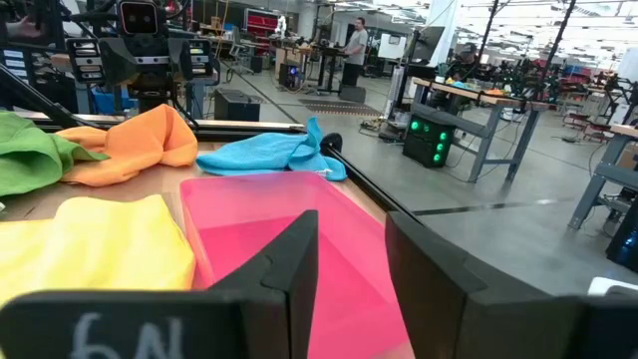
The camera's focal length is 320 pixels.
distance to point 386,130 minus distance to point 432,144:
0.95 m
point 473,132 z distance from camera:
3.15 m
camera-to-point 508,247 distance:
2.18 m
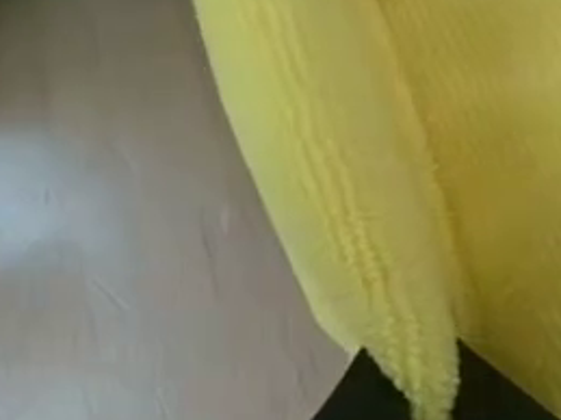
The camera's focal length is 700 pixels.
distance to point 98,347 minus distance to point 276,382:
0.03 m
point 66,154 z distance from camera:
0.19 m
camera-to-point 507,211 distance:
0.11 m
